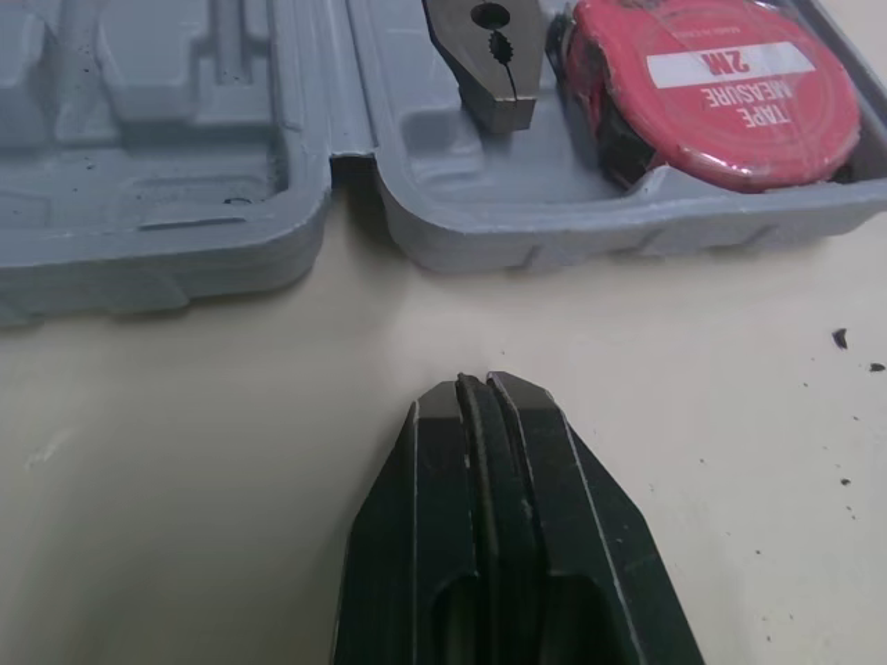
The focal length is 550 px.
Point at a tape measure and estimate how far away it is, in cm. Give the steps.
Position in the image: (721, 86)
Edges: (577, 96), (855, 96)
Apparent size = 855 - 577 = 278 px
Actual size ≈ 6.1 cm
Depth = focal length * actual size / apparent size = 550 * 6.1 / 278 = 12.1 cm
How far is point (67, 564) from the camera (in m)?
0.080
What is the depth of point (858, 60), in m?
0.128
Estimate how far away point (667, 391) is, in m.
0.107
